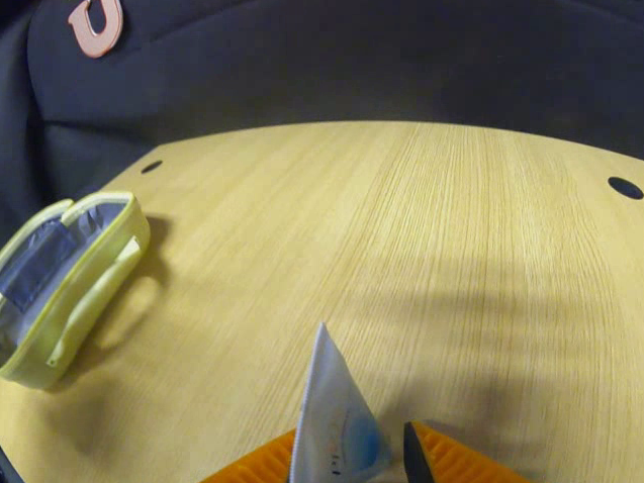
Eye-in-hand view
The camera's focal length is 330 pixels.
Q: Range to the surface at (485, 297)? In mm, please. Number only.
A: 216
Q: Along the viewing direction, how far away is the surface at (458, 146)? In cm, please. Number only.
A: 40.9
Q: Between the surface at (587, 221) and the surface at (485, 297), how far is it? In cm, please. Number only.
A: 17.2
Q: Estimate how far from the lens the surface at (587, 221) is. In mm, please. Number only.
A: 252
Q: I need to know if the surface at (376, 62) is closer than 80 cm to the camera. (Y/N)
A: Y.
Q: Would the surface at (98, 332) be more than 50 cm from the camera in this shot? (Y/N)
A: N.
